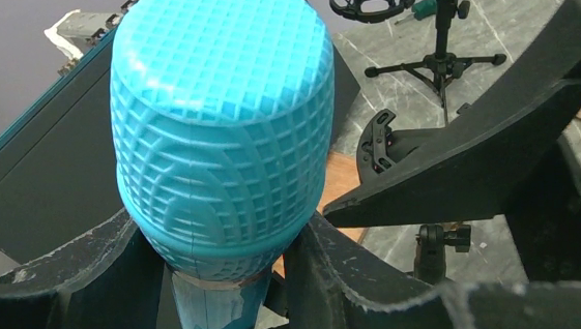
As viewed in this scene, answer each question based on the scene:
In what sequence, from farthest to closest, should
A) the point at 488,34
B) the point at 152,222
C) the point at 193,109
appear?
the point at 488,34 > the point at 152,222 > the point at 193,109

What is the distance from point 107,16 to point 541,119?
42.1cm

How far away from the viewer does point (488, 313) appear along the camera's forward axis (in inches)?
1.45

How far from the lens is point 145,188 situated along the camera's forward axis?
80 mm

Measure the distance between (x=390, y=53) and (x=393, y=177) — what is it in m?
0.606

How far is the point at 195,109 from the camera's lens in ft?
0.214

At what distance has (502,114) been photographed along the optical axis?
153 millimetres

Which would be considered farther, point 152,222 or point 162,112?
point 152,222

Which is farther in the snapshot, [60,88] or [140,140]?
[60,88]

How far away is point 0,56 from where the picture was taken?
63.1 cm

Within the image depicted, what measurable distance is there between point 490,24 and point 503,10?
39 mm

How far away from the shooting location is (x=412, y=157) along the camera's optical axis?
17.3 centimetres

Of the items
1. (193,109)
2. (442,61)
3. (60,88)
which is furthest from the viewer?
(442,61)

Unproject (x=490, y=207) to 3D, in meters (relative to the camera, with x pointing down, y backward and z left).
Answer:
(0.017, -0.191, -0.081)

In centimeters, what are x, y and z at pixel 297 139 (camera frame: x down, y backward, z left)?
(-0.4, -7.7, -0.1)

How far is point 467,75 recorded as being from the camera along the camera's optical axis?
2.227ft

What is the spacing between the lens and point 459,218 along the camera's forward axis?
19.8 cm

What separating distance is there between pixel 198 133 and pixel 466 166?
0.125 m

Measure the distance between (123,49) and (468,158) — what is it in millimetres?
131

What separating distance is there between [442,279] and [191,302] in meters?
0.283

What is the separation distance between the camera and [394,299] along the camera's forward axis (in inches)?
2.64

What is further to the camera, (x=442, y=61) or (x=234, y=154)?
(x=442, y=61)

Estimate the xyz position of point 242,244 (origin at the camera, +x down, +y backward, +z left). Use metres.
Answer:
(0.016, -0.089, 0.010)
